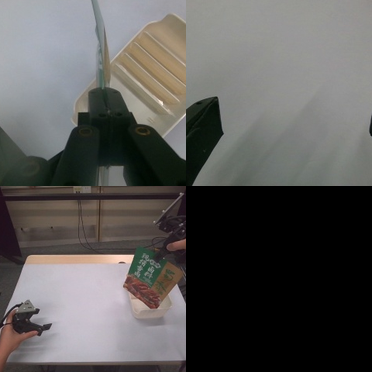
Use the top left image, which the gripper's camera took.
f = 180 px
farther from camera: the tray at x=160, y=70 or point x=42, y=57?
point x=42, y=57
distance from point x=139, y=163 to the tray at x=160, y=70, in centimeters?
approx. 28.6 cm
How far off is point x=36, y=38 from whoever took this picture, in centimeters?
approx. 39.3 cm
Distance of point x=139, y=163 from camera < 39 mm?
no
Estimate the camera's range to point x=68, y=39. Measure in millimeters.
approx. 387 mm
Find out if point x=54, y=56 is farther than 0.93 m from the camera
no
